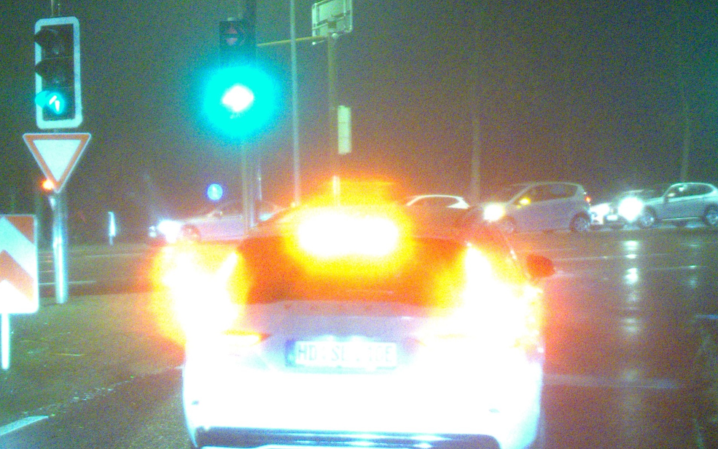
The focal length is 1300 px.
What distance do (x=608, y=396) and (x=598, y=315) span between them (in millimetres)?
5789

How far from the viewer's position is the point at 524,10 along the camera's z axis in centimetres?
5242

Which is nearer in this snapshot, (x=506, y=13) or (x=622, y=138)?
(x=506, y=13)

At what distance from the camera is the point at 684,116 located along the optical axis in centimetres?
5698

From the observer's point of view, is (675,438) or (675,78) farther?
(675,78)

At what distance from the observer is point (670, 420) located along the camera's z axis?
8.88m

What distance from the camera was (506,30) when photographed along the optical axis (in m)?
53.7

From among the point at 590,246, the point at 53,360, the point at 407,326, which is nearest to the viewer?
the point at 407,326

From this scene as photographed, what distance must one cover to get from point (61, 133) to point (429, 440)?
11.2 m

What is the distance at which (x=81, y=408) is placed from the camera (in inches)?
378

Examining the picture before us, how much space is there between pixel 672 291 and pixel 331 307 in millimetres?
12863

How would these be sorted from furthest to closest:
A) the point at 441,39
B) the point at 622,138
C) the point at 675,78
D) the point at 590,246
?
the point at 622,138 > the point at 675,78 > the point at 441,39 > the point at 590,246

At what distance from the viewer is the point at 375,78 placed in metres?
63.1

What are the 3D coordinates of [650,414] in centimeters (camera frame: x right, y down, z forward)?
(203, 132, 909)

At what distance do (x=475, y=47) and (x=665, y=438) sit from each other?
4444cm

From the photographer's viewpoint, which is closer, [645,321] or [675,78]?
[645,321]

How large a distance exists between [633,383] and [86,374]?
4.32m

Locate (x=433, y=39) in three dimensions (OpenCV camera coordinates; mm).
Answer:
(2931, -7212, 51046)

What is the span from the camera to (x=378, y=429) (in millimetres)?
5906

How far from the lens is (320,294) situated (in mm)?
6266

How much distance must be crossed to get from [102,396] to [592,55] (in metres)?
57.1

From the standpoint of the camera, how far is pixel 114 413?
922 centimetres

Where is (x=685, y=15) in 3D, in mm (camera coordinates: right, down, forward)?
(14332, -9115, 57276)
